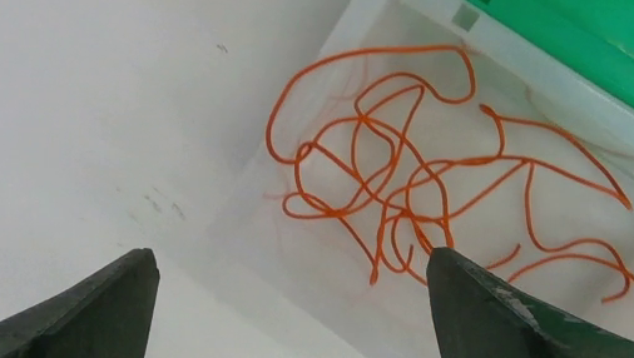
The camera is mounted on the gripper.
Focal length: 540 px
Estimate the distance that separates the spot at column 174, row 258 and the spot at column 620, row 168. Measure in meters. 0.22
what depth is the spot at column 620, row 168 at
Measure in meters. 0.23
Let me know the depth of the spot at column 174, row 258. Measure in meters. 0.29
